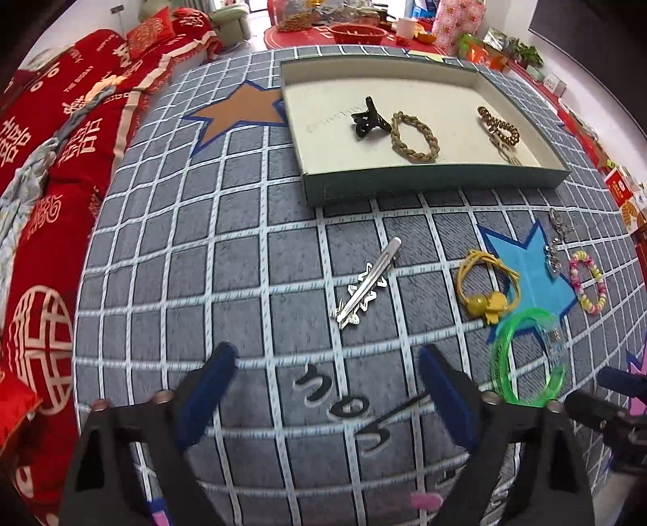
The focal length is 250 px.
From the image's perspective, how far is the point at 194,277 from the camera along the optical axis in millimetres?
153

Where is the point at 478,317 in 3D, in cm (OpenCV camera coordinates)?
(9.9, 2.6, 14.0)

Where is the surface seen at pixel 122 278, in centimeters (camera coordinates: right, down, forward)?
(-16.8, 0.1, 15.5)

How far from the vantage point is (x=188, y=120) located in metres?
0.222

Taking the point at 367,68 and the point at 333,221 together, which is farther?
the point at 367,68

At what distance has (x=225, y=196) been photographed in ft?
0.574

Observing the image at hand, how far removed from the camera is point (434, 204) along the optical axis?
169mm

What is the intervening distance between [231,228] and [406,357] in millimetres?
142

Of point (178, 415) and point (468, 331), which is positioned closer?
point (178, 415)

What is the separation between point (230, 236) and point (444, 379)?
0.502ft

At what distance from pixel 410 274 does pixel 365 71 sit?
0.875 feet

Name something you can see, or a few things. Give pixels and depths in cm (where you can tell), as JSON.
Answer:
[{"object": "green bangle", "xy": [525, 357]}, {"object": "silver hair clip", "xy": [366, 285], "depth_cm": 14.3}, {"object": "brown coil tie", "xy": [498, 125]}, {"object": "shallow green-walled tray", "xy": [437, 186], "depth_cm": 16.6}, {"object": "braided band", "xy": [414, 137]}, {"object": "yellow hair tie", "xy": [485, 288]}]

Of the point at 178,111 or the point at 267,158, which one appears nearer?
the point at 267,158

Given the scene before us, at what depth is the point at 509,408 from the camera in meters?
0.059

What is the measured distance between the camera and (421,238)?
0.159m

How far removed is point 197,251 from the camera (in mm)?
160

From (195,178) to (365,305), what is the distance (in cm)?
17.7

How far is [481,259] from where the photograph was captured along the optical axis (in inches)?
6.00
